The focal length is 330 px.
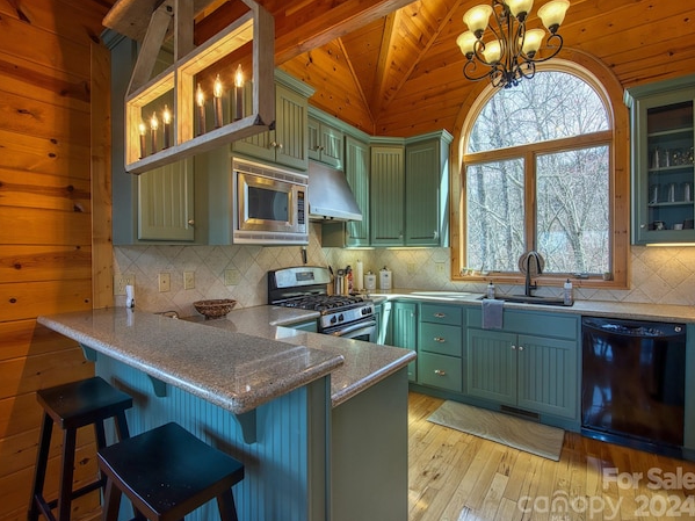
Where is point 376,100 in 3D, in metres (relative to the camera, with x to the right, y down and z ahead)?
(0.36, -1.99, 4.11)

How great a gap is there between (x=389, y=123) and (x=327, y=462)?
4039 millimetres

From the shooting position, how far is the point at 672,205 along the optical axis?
2.47 meters

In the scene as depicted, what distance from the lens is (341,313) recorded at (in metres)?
2.66

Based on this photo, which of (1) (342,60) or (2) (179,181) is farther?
(1) (342,60)

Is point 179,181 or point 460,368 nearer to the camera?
point 179,181

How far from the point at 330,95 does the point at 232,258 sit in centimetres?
222

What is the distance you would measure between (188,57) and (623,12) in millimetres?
3628

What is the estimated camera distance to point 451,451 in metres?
2.35

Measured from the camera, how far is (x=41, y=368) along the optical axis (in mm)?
1738

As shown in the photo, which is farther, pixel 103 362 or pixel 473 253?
pixel 473 253

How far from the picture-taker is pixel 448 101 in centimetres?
370

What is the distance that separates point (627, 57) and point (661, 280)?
1903mm

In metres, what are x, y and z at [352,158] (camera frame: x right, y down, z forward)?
(0.05, -1.07, 3.47)

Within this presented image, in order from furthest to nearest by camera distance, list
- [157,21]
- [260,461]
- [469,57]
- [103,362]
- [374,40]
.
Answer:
[374,40] → [469,57] → [103,362] → [157,21] → [260,461]

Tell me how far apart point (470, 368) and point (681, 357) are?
1409 mm

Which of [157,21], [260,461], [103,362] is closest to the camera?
[260,461]

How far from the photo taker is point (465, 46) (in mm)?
2175

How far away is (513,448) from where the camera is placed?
238cm

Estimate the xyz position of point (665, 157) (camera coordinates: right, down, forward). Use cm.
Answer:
(242, -79, 249)

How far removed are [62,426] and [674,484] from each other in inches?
127

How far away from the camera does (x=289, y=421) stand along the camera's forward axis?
93 centimetres

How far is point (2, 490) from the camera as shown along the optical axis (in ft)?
5.36
